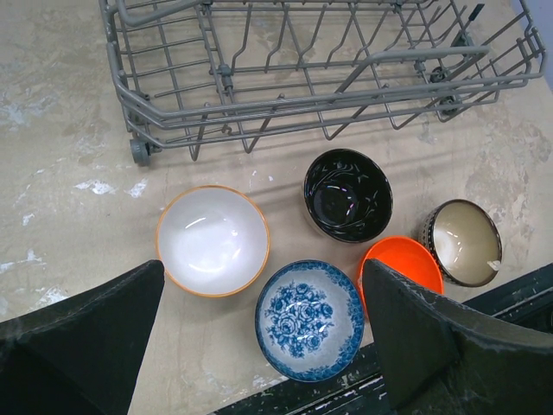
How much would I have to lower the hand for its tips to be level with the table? ~243mm
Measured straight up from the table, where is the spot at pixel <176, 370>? ~0mm
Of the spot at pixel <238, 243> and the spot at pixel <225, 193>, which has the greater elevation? The spot at pixel <225, 193>
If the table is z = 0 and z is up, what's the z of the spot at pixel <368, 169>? ~55mm
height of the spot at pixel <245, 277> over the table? ~45mm
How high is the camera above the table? ~388mm
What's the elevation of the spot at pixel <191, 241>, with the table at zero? ~19mm
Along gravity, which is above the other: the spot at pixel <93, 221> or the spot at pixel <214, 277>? The spot at pixel <214, 277>
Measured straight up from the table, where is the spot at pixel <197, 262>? ~18mm
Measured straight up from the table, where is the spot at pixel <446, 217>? ~33mm
